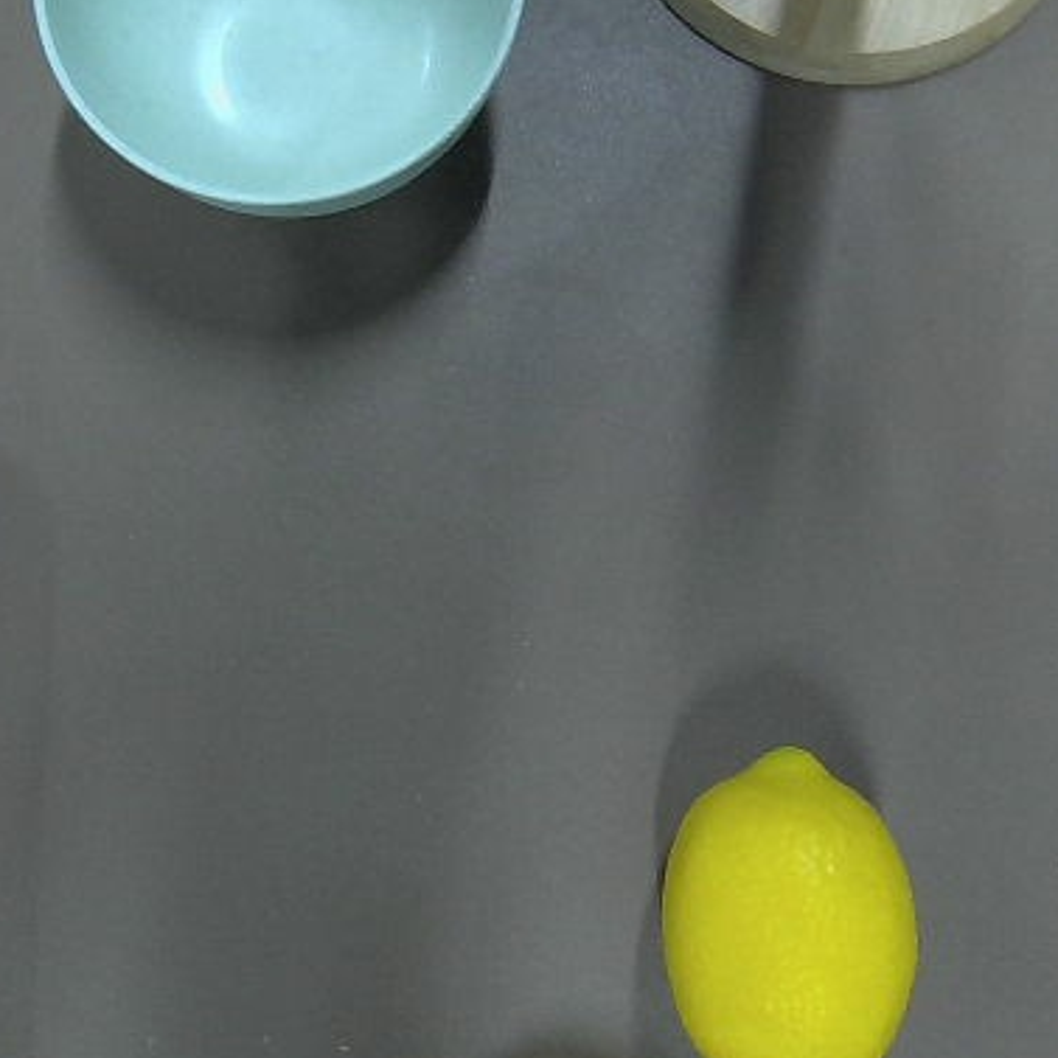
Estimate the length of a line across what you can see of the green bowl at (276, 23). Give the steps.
True span ≈ 12.8 cm
Edge pixels: (40, 29), (514, 29)
Apparent span = 514 - 40 = 474 px
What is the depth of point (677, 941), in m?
0.329
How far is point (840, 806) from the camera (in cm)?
32.6
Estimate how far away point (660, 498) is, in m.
0.387
